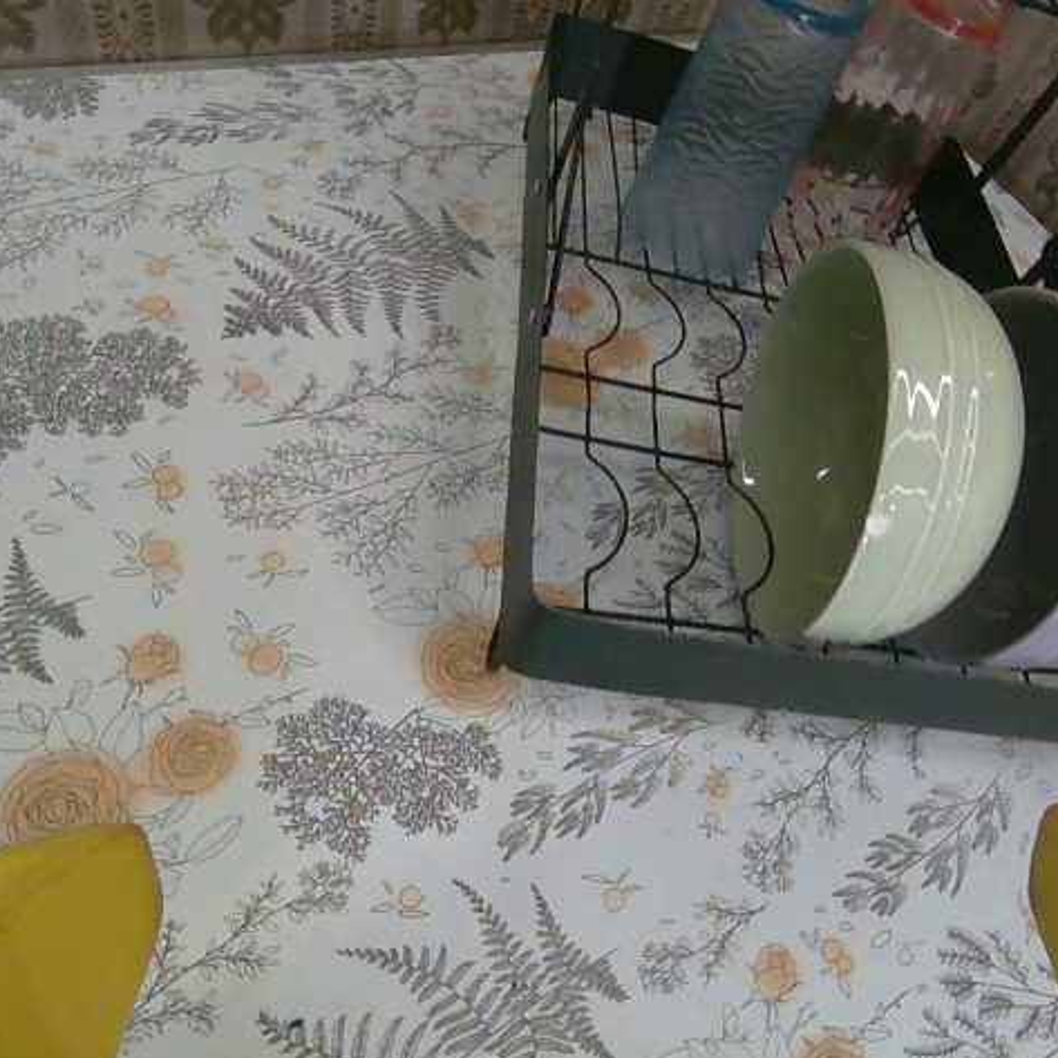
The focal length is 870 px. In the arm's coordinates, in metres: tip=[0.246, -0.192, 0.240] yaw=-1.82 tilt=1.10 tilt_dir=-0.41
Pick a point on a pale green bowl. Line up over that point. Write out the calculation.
Pale green bowl: pixel (938, 437)
Going straight down, the gripper lands at: (379, 1054)
Error right in the picture ≈ 0.138 m
Error up in the picture ≈ 0.155 m
Picture right, in the arm's axes = (cos(yaw), sin(yaw)) = (cos(-1.82), sin(-1.82)) = (-0.247, -0.969)
Picture up, in the arm's axes = (-sin(yaw), cos(yaw)) = (0.969, -0.247)
Move = error right × picture right + error up × picture up = 0.138 × (-0.247, -0.969) + 0.155 × (0.969, -0.247) = (0.116, -0.172) m
Goal = tip + move = (0.246, -0.192) + (0.116, -0.172) = (0.362, -0.364) m
Length of the move = √(0.116² + (-0.172)²) = 0.207 m
Lined up already (within 0.02 m)? 0.207 ≥ 0.02, so no
